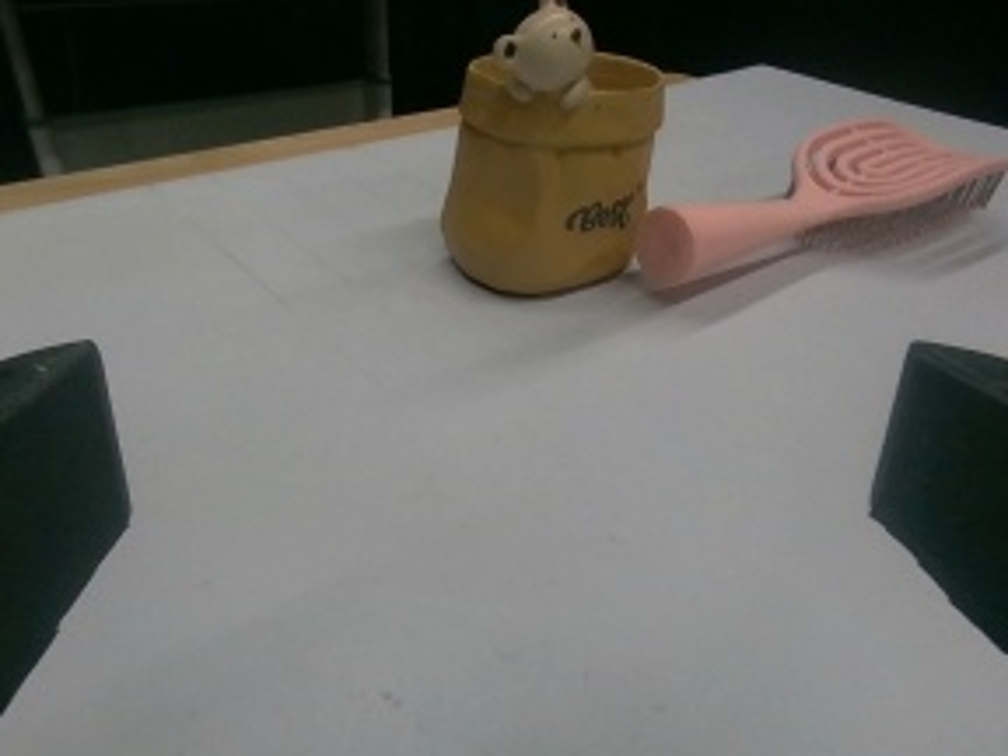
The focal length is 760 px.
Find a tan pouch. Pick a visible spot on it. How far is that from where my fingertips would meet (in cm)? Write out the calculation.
Where the fingertips would meet: at (496, 384), depth: about 10.8 cm
Tan pouch: at (554, 169), depth: about 27.3 cm
Forward = object depth - fingertip depth = 27.3 - 10.8 = 16.5 cm
Right of the fingertips: about 2.8 cm
Down from the fingertips: about -8.5 cm
Straight-line distance = sqrt(forward^2 + right^2 + down^2) = sqrt(16.5^2 + 2.8^2 + (-8.5)^2) = 18.8 cm
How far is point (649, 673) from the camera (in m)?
0.167
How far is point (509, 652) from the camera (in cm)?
17.1
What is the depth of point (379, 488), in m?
0.213
